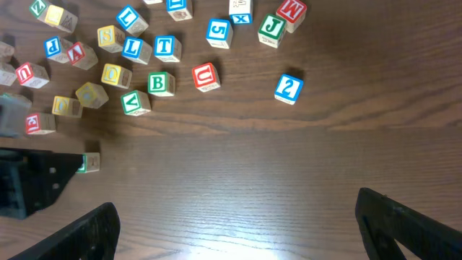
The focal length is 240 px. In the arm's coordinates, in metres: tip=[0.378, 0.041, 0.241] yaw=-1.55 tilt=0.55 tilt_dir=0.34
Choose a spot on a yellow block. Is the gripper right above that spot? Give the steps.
Yellow block: pixel (111, 72)
Where the gripper would land: (261, 169)
Error right in the picture ≈ -0.227 m
Error up in the picture ≈ 0.145 m
Picture right, in the arm's axes = (cos(yaw), sin(yaw)) = (cos(-1.55), sin(-1.55)) = (0.021, -1.000)
Picture up, in the arm's axes = (-sin(yaw), cos(yaw)) = (1.000, 0.021)
Move = error right × picture right + error up × picture up = -0.227 × (0.021, -1.000) + 0.145 × (1.000, 0.021) = (0.140, 0.230) m
Goal = tip + move = (0.378, 0.041) + (0.140, 0.230) = (0.518, 0.271) m
Length of the move = √(0.140² + 0.230²) = 0.269 m
Lined up (within 0.02 m)? 0.269 ≥ 0.02, so no
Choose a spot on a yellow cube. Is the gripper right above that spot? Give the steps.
Yellow cube: pixel (92, 96)
Where the gripper would land: (261, 169)
Error right in the picture ≈ -0.262 m
Error up in the picture ≈ 0.108 m
Picture right, in the arm's axes = (cos(yaw), sin(yaw)) = (cos(-1.55), sin(-1.55)) = (0.021, -1.000)
Picture up, in the arm's axes = (-sin(yaw), cos(yaw)) = (1.000, 0.021)
Move = error right × picture right + error up × picture up = -0.262 × (0.021, -1.000) + 0.108 × (1.000, 0.021) = (0.102, 0.264) m
Goal = tip + move = (0.378, 0.041) + (0.102, 0.264) = (0.480, 0.305) m
Length of the move = √(0.102² + 0.264²) = 0.283 m
Lined up (within 0.02 m)? 0.283 ≥ 0.02, so no
